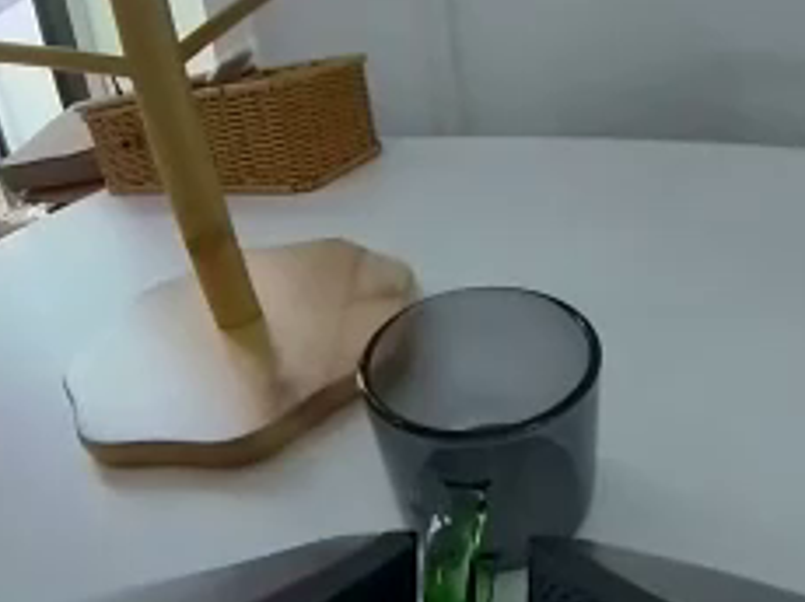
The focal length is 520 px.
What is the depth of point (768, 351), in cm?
18.5
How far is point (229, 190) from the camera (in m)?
0.438
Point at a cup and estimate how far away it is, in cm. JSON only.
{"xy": [491, 481], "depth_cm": 10.5}
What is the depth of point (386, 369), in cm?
12.7
